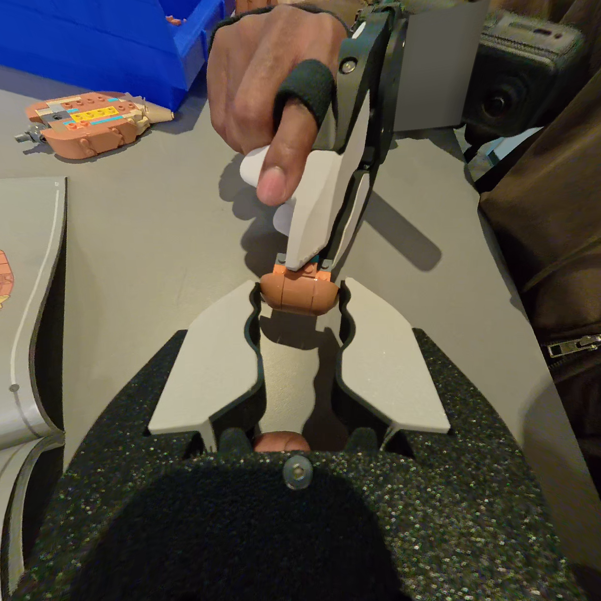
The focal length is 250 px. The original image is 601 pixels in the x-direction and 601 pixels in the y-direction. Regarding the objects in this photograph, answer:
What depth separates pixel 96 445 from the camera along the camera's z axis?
2.29 inches

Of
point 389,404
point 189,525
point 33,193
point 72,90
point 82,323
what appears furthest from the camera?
point 72,90

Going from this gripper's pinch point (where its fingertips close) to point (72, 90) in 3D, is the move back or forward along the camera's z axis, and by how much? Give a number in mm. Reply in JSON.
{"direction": "forward", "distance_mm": 86}

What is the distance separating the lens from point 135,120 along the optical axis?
0.694 feet

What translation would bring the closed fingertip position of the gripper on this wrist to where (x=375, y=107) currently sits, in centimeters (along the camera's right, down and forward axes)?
(4.2, -9.8, -0.4)

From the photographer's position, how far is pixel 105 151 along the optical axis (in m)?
0.209

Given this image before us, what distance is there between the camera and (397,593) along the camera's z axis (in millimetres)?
37

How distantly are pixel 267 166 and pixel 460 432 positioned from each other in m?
0.123

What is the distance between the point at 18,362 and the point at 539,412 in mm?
317

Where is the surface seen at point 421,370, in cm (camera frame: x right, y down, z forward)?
(3.7, 2.1, 7.6)

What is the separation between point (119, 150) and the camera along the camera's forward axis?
0.213 metres

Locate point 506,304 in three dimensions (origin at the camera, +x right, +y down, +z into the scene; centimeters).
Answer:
(18.6, 0.4, 22.8)

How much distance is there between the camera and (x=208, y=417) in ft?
0.208

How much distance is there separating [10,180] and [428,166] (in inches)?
15.08

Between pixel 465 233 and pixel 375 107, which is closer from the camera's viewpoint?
pixel 375 107

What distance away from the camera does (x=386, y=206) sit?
25.2cm

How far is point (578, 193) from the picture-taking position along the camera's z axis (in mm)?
181

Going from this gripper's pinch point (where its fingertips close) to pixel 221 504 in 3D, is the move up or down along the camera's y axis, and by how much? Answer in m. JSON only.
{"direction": "down", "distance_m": 0.046}

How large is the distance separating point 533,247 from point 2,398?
358 mm

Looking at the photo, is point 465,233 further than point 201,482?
Yes

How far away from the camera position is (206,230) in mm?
197

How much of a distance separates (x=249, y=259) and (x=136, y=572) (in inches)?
6.76

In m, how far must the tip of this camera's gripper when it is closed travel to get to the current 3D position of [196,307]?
0.074

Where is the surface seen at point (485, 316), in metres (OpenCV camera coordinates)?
(0.159, 0.014, 0.216)

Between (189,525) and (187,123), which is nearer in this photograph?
(189,525)

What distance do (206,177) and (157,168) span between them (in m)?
0.040

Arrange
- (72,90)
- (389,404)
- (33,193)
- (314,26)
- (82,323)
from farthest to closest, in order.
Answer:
(72,90), (33,193), (82,323), (314,26), (389,404)
